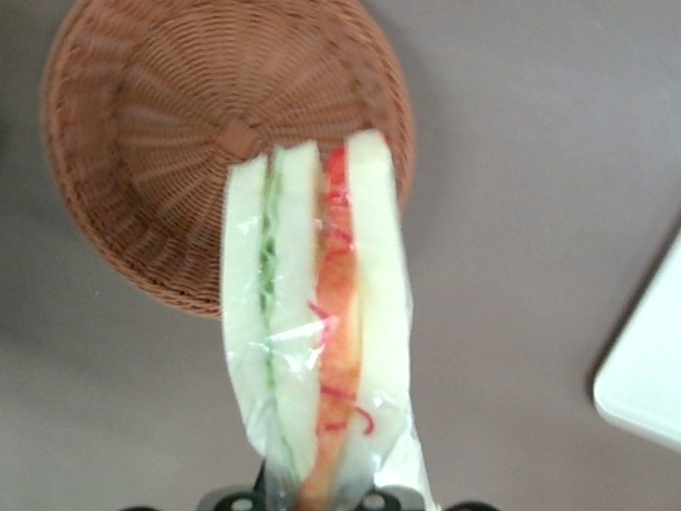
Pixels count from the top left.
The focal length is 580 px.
Operator: Is pixel x=209, y=152 further away from the camera than pixel x=386, y=48?
Robot: Yes
Operator: Is pixel x=559, y=143 further away from the camera than pixel x=599, y=474?
Robot: No
Operator: Is pixel x=340, y=69 further away from the camera than pixel x=350, y=252?
Robot: Yes
Operator: Pixel x=547, y=382 is how far from the camera?
Robot: 53.4 cm
Operator: So how far is pixel x=340, y=69 from pixel x=386, y=48?
Robot: 6.0 cm
Operator: Can you measure pixel x=350, y=252 to pixel x=209, y=152?
Robot: 38.0 cm
